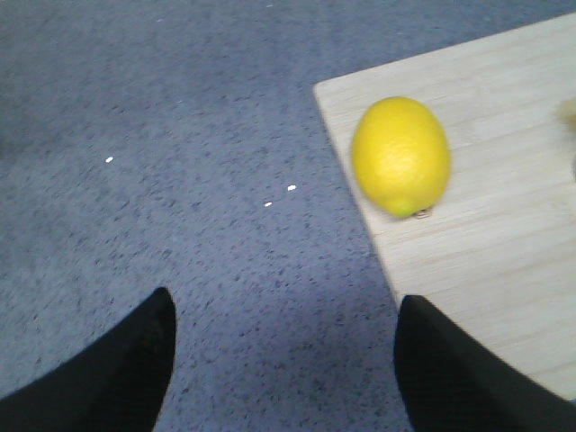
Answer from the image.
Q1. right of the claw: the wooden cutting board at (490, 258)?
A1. yes

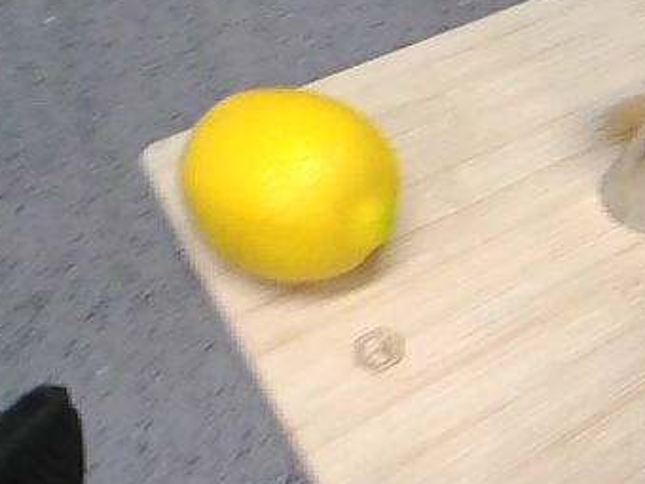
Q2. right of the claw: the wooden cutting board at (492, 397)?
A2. yes

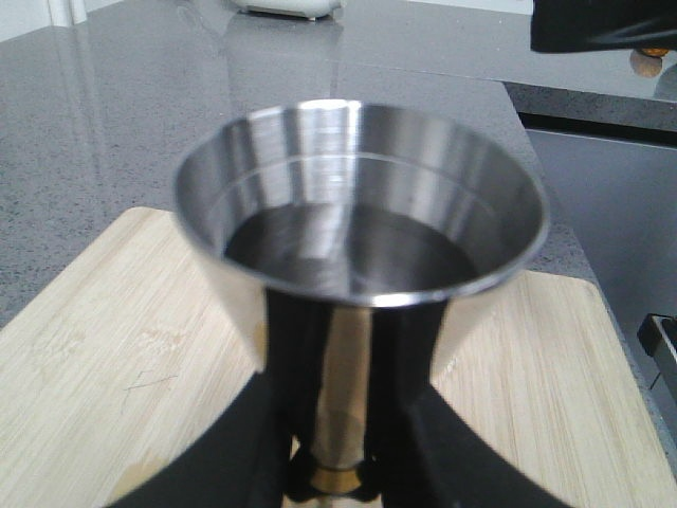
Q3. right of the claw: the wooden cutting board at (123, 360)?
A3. no

